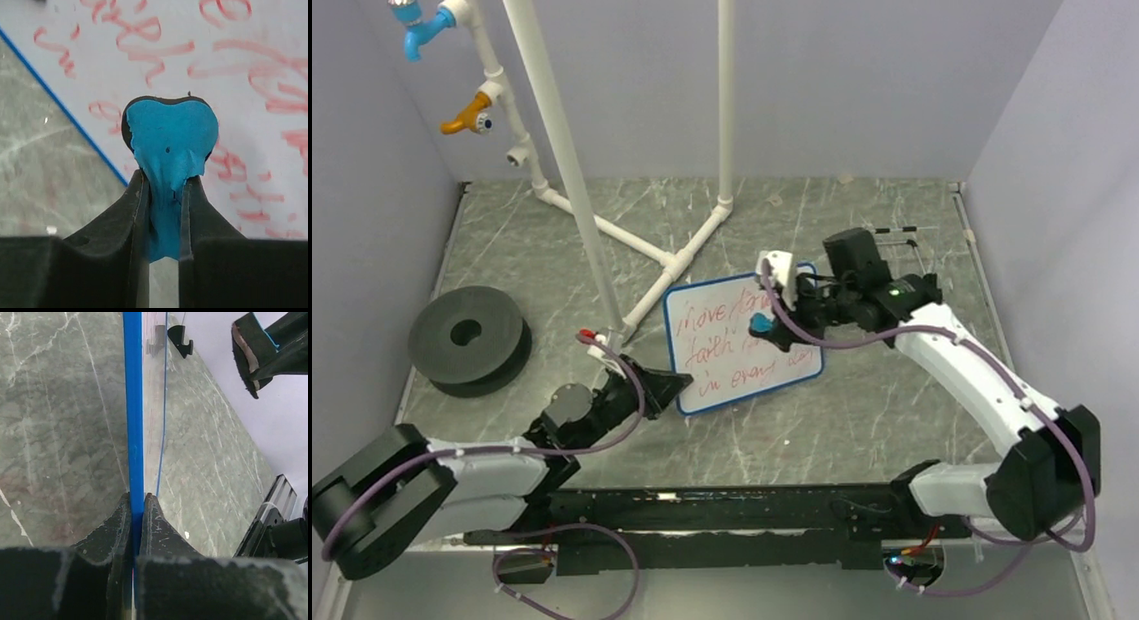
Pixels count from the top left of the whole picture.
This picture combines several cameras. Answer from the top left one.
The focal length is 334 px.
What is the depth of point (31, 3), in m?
0.212
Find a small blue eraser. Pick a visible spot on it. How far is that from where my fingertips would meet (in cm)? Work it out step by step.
Where the fingertips would meet: pixel (170, 179), depth ≈ 14.9 cm
Small blue eraser: pixel (170, 135), depth ≈ 12.6 cm
Forward = object depth - fingertip depth = 12.6 - 14.9 = -2.3 cm
Right of the fingertips ≈ 0.1 cm
Down from the fingertips ≈ -1.9 cm
Distance = √(forward² + right² + down²) = √((-2.3)² + 0.1² + (-1.9)²) = 3.0 cm
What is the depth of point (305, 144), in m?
0.191
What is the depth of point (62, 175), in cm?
31.6
